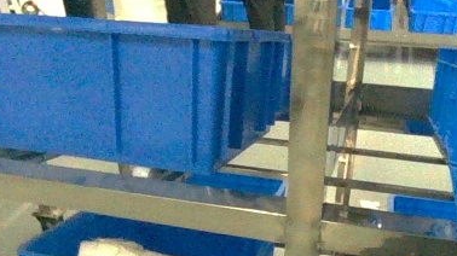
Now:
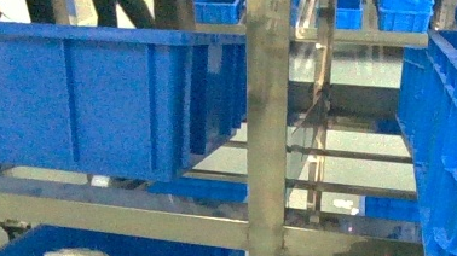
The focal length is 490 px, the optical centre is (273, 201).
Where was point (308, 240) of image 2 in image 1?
[345, 235]
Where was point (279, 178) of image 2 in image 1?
[319, 172]
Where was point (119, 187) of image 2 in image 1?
[159, 178]
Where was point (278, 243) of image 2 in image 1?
[315, 236]
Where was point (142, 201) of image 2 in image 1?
[181, 192]
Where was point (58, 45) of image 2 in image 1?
[106, 39]
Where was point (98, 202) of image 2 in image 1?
[139, 192]
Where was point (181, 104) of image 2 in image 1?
[222, 99]
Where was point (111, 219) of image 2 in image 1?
[152, 209]
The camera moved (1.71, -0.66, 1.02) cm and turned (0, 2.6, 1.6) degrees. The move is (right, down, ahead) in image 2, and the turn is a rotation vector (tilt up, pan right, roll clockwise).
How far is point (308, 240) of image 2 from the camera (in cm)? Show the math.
In image 1: (345, 235)
Lens distortion: small
Corrected for the turn = (345, 235) rotated by (0, -2.6, -1.6) degrees = (323, 233)
Parallax in x = 323 - 308 = 15 px
Pixels from centre = 323 - 273 = 50 px
Depth = (focal length · move right - pixels from centre · move ahead) / parallax = (490 · 1.71 - 50 · 1.02) / 15 = (837.9 - 51) / 15 = 786.9 / 15 = 52.5 cm
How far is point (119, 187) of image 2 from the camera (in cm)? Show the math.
In image 1: (159, 178)
Lens distortion: small
Corrected for the turn = (159, 178) rotated by (0, -2.6, -1.6) degrees = (135, 181)
Parallax in x = 135 - 119 = 16 px
Pixels from centre = 135 - 273 = -138 px
Depth = (focal length · move right - pixels from centre · move ahead) / parallax = (490 · 1.71 - (-138) · 1.02) / 16 = (837.9 - (-140.76)) / 16 = 978.66 / 16 = 61.2 cm
